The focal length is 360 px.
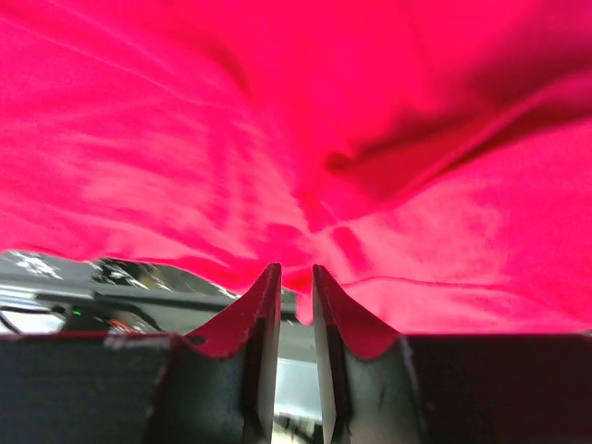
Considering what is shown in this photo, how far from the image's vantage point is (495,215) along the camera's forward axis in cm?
18.7

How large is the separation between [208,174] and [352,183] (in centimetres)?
9.4

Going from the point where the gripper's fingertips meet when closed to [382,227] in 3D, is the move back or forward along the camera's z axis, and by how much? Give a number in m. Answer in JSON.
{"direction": "forward", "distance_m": 0.067}

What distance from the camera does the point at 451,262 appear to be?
8.91 inches

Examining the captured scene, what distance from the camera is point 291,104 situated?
0.160 metres

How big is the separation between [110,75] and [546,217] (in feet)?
0.743

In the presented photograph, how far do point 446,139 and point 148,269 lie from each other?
1.031ft

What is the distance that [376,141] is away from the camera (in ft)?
0.523

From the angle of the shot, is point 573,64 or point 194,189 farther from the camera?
point 194,189

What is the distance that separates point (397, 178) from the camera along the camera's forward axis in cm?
15.5

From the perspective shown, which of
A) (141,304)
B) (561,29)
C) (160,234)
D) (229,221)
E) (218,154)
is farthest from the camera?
(141,304)

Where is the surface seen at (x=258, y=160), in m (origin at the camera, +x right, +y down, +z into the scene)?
(-0.022, -0.036, 0.197)

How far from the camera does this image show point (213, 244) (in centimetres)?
27.8

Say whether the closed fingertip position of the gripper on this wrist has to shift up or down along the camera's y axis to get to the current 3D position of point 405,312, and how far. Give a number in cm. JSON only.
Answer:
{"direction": "down", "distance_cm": 4.9}

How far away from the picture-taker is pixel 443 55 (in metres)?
0.127

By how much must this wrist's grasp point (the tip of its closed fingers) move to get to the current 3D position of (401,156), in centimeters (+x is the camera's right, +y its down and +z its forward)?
(4.6, -4.9, 0.7)

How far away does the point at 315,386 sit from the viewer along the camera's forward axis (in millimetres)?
564

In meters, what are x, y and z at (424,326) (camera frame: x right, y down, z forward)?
(0.102, 0.083, 0.297)

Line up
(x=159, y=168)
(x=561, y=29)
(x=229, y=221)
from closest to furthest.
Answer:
(x=561, y=29) < (x=159, y=168) < (x=229, y=221)

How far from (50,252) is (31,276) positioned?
151 mm

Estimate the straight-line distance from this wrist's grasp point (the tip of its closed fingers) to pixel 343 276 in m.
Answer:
0.120

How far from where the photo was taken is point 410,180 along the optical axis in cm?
15.1

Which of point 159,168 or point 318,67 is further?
point 159,168

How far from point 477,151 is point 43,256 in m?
0.451

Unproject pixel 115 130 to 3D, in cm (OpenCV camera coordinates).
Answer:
(-10.6, -5.5, 20.7)

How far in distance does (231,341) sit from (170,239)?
0.771ft

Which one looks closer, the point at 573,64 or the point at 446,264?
the point at 573,64
